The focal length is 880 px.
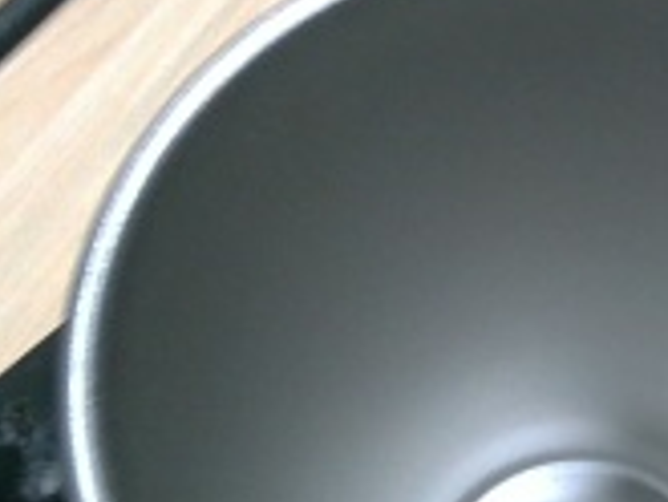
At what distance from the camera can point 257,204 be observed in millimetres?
82

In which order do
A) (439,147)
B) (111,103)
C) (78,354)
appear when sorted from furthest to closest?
(111,103) → (439,147) → (78,354)

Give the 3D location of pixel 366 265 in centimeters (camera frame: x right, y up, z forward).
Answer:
(0.4, -0.2, 9.6)

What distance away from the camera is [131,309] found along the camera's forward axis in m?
0.067

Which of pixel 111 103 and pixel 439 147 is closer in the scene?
pixel 439 147

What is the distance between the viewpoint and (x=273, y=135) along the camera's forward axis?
3.17 inches

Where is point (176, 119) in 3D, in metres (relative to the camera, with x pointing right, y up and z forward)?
(-0.012, 0.010, 0.072)

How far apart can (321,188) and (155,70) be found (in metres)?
0.190

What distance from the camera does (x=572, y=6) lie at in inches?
3.29

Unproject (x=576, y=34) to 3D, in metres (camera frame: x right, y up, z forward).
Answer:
(0.024, 0.022, 0.086)

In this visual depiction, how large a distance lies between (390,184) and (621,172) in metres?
0.027

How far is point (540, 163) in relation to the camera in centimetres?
9.7

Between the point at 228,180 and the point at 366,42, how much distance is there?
0.059 ft

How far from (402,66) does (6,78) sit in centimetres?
21.5

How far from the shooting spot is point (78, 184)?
0.803 ft

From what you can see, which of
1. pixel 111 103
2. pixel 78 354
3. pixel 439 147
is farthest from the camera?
pixel 111 103

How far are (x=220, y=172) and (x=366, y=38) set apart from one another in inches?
0.72

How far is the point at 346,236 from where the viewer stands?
0.304 feet

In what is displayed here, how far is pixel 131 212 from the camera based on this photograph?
67 millimetres

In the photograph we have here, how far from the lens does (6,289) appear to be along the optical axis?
0.750ft

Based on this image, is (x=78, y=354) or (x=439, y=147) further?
(x=439, y=147)
